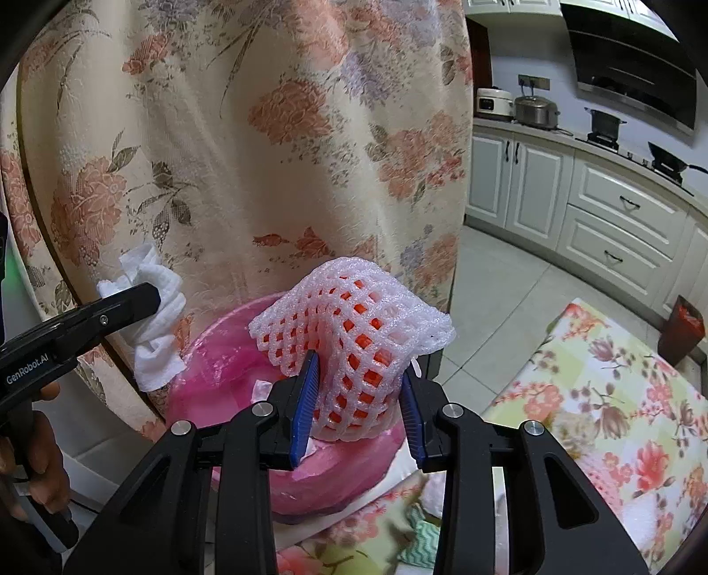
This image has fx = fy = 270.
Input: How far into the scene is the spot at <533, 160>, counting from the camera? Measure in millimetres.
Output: It's roughly 1164 mm from the lens.
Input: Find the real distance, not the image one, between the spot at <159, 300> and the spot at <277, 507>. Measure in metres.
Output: Around 0.171 m.
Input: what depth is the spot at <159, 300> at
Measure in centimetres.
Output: Roughly 12.5 cm from the viewpoint.
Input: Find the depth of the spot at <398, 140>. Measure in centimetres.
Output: I'd say 33.8 cm.
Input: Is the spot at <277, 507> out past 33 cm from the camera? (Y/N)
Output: N
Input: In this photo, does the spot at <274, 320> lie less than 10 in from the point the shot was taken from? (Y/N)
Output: Y
